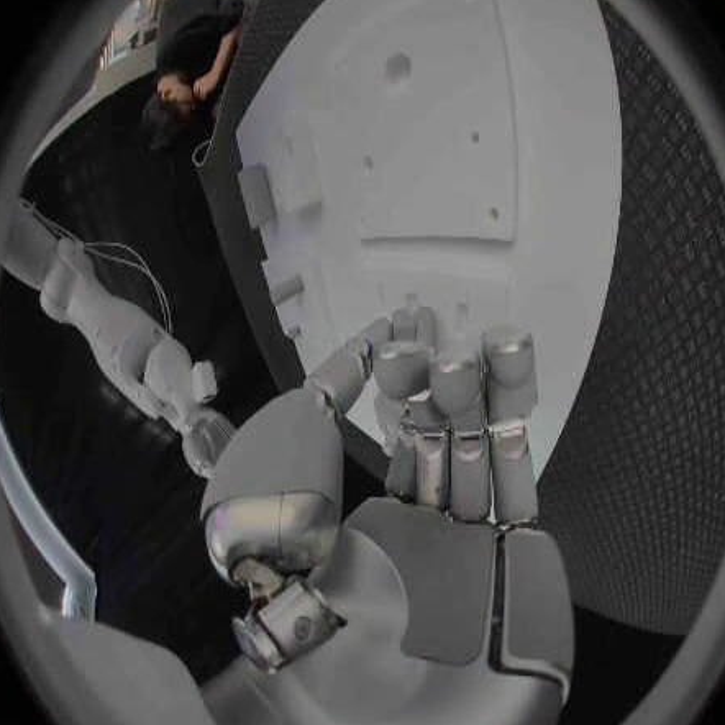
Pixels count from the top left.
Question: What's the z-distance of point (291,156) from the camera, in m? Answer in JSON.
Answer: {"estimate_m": 0.150}

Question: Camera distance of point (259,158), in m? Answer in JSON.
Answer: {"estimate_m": 0.209}

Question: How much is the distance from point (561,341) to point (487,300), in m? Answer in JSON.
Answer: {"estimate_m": 0.046}

